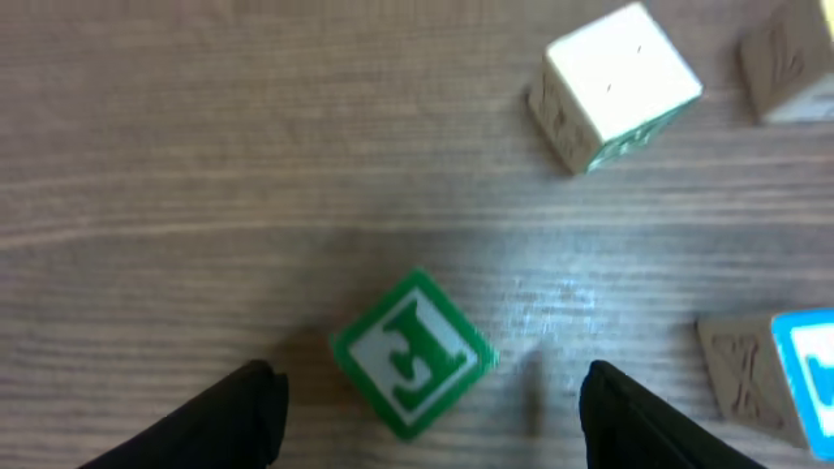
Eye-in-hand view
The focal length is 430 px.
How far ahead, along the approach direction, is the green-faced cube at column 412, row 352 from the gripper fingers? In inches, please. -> Roughly 0.3 inches ahead of the tips.
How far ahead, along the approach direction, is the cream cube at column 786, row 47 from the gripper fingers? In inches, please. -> Roughly 2.5 inches ahead of the tips.
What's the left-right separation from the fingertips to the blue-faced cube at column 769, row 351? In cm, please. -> Should be 8.2 centimetres to the right.
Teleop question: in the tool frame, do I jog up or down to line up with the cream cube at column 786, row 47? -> Shift up.
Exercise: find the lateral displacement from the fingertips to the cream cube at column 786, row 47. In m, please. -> Around 0.108 metres to the right.
